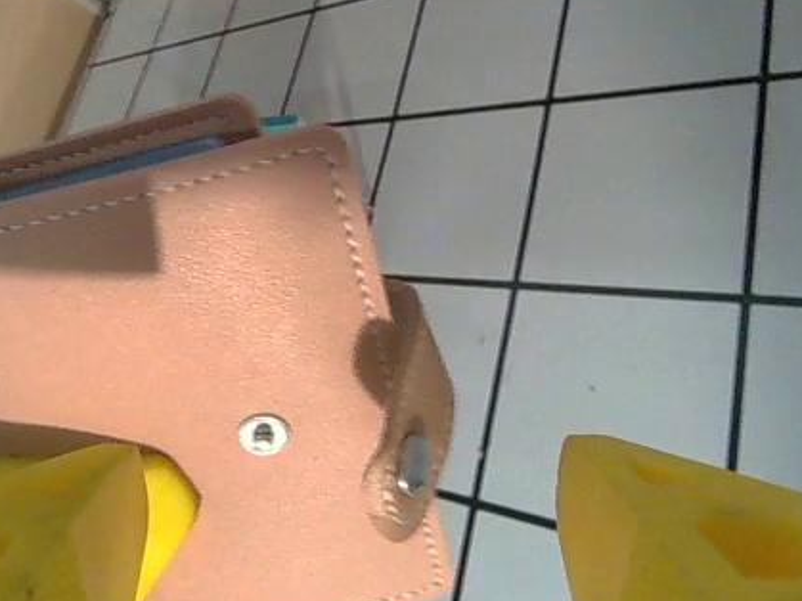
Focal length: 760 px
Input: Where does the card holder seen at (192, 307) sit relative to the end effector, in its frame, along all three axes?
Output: left 0.024 meters; up 0.003 meters; forward 0.033 meters
